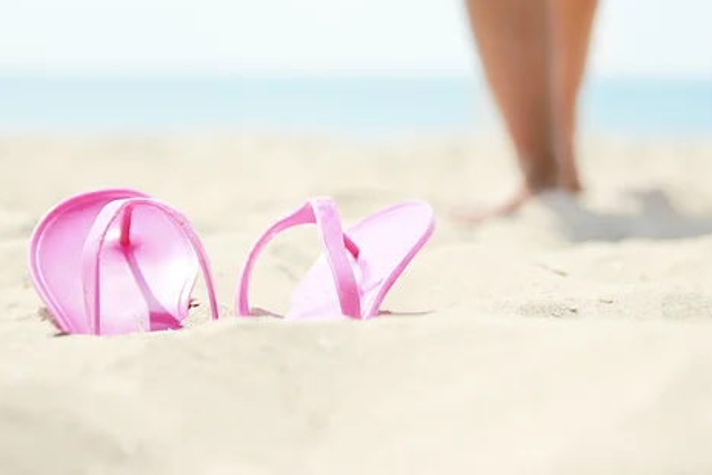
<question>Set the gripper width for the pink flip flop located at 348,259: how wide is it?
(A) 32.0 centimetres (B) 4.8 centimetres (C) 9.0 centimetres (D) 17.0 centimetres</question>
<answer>C</answer>
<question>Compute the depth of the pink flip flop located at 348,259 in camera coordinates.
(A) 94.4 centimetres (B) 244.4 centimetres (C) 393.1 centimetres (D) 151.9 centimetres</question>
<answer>A</answer>
